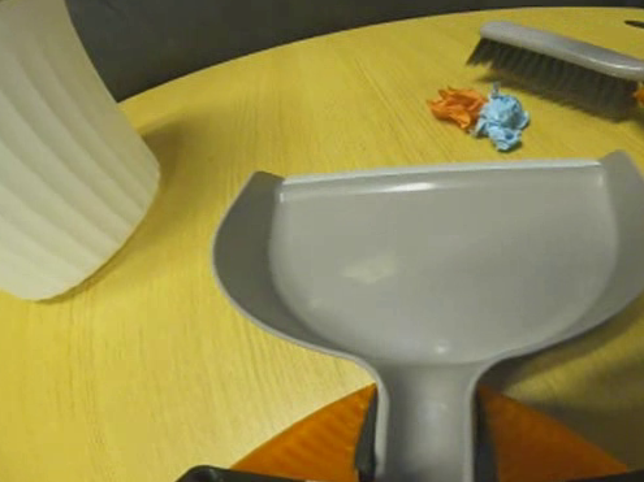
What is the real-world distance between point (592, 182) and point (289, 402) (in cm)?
20.1

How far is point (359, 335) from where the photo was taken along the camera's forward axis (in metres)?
0.176

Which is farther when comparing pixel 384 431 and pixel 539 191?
pixel 539 191

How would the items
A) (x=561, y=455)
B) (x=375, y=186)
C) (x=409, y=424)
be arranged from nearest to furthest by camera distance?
1. (x=561, y=455)
2. (x=409, y=424)
3. (x=375, y=186)

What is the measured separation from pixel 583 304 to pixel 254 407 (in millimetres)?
156

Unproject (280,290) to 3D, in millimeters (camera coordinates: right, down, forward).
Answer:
(-21, 27, 202)

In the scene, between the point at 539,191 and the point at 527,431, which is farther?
the point at 539,191

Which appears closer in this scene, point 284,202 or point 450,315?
point 450,315

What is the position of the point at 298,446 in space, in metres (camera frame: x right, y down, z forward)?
(-0.010, 0.063, 0.101)

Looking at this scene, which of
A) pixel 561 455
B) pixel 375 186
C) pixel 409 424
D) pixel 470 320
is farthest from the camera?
pixel 375 186

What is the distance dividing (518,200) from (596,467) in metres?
0.160

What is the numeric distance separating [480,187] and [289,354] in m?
0.139

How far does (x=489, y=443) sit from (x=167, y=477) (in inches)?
5.95

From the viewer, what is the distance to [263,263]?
21.1 cm

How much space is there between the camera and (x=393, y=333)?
0.565 ft

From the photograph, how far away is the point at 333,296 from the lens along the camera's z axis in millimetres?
194

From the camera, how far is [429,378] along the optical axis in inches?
5.06

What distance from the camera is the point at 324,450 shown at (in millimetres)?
98

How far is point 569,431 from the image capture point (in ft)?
0.289

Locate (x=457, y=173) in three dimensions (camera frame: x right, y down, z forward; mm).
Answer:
(73, -43, 214)

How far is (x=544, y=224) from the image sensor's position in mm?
182

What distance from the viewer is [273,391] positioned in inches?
6.82
